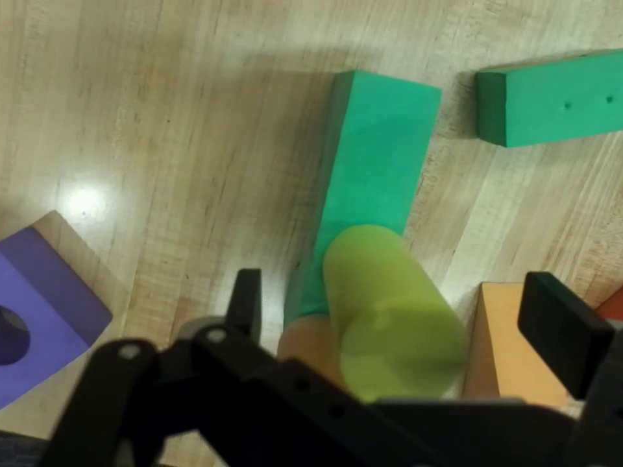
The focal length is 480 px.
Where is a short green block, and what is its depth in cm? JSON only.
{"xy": [586, 93], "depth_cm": 23.0}
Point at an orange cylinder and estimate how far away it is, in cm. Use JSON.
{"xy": [309, 342], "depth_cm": 19.3}
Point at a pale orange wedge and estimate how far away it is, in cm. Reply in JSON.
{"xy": [508, 351], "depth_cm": 27.8}
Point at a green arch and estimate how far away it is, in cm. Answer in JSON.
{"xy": [385, 149], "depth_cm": 19.7}
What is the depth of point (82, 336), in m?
0.26
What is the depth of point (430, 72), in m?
0.26
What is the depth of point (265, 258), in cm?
29.4
